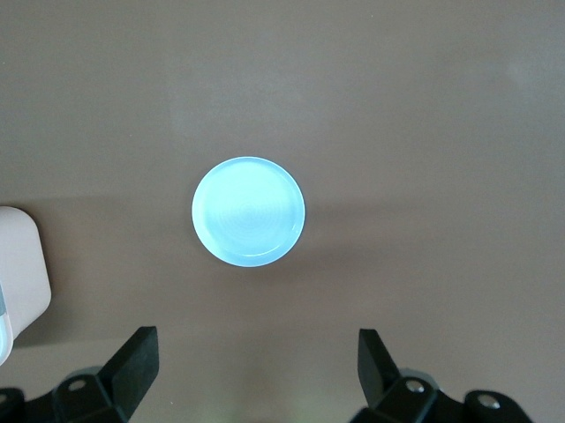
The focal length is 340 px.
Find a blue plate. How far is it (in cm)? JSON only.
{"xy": [248, 203], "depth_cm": 57.6}
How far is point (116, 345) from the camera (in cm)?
61.6
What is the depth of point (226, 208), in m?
0.575
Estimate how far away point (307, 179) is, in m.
0.576
